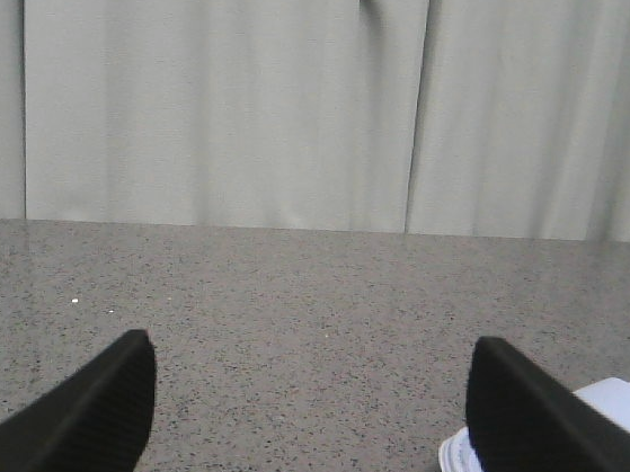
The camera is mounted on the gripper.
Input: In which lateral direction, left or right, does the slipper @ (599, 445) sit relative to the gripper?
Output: Measured against the claw, the slipper @ (599, 445) lies right.
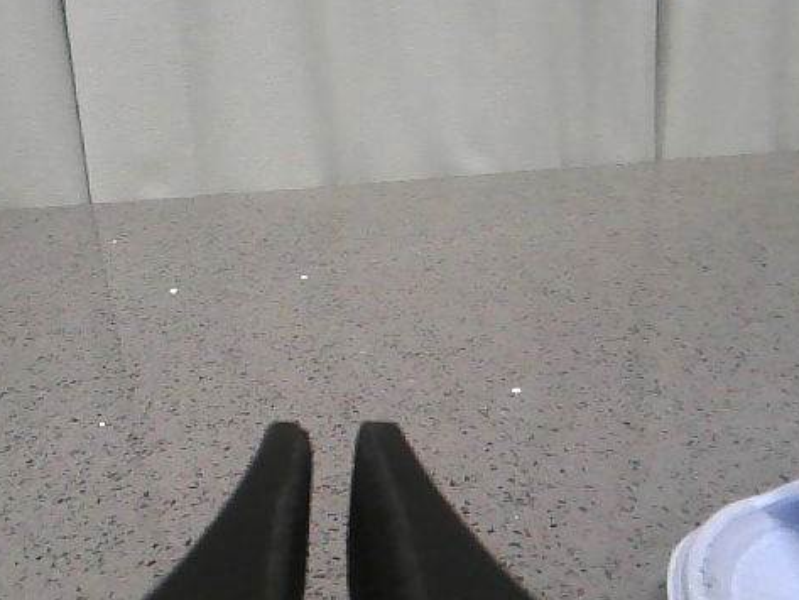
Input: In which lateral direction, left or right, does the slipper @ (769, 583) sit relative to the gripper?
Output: Measured against the claw, the slipper @ (769, 583) lies right.
